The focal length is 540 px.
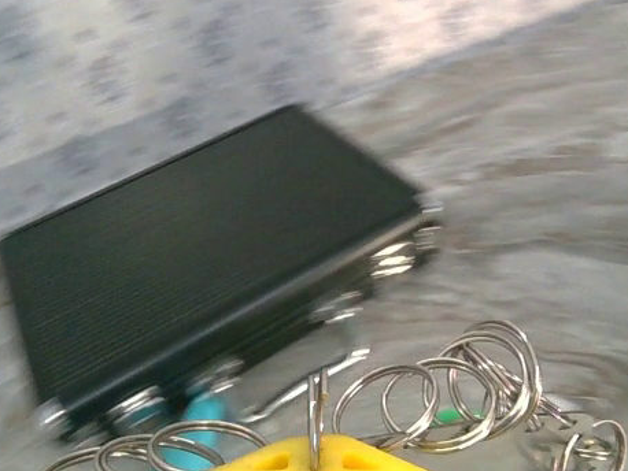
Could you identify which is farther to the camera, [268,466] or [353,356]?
[353,356]

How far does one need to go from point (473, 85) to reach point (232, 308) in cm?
41.8

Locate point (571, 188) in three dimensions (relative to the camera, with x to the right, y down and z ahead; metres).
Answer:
(0.221, -0.040, 0.468)

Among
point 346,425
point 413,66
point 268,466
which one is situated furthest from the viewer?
point 413,66

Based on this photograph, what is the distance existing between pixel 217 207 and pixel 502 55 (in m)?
0.428

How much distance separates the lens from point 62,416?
302mm

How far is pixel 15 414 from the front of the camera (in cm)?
38.0

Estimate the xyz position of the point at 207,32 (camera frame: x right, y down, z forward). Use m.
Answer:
(-0.107, -0.205, 0.551)

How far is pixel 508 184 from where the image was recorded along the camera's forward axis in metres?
0.484

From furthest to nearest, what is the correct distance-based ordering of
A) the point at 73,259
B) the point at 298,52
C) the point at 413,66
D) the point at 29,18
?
1. the point at 413,66
2. the point at 298,52
3. the point at 29,18
4. the point at 73,259

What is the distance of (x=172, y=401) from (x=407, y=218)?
7.87 inches

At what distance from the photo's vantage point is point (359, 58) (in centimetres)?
63.8

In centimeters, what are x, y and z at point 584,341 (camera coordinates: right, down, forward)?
(18.0, 7.1, 35.6)

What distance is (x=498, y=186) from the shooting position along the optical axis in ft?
1.583

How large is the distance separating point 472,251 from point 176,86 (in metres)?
0.347

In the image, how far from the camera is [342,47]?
62.2 cm

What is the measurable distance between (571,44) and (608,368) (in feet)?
1.485

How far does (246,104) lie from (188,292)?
0.317 meters

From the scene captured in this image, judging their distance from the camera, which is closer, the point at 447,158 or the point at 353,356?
the point at 353,356

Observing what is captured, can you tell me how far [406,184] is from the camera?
40.2cm

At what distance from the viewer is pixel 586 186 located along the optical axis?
466mm

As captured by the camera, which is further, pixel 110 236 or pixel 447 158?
pixel 447 158

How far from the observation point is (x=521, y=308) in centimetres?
38.4
